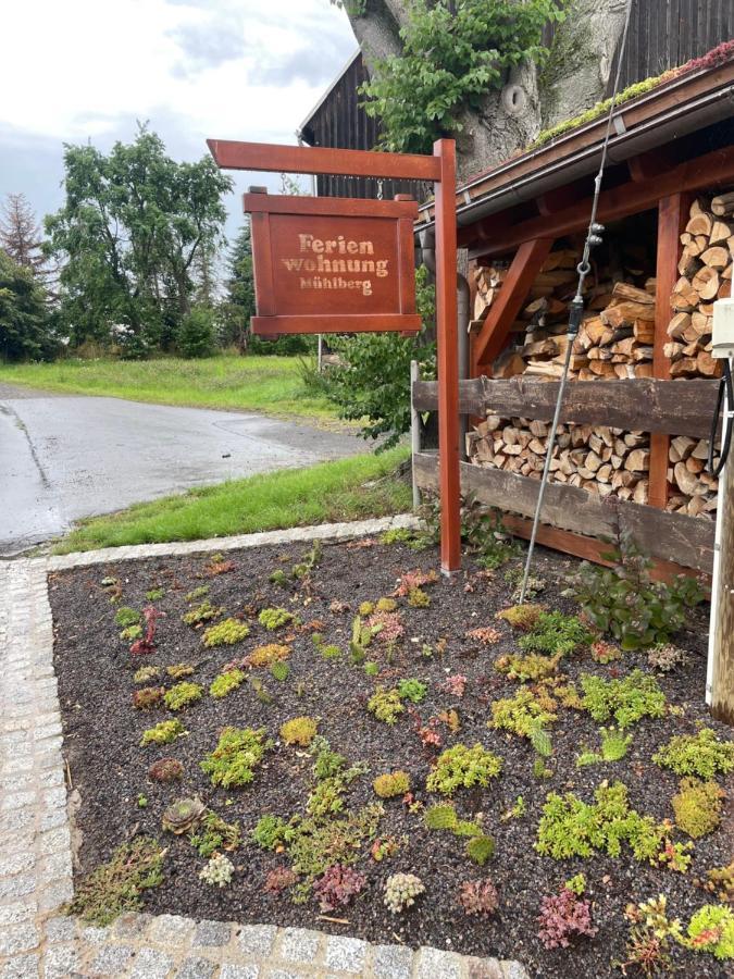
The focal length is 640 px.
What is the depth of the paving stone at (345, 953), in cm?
184.3
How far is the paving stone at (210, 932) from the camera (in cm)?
193.6
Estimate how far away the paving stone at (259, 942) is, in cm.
191.1
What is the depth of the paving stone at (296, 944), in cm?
187.9
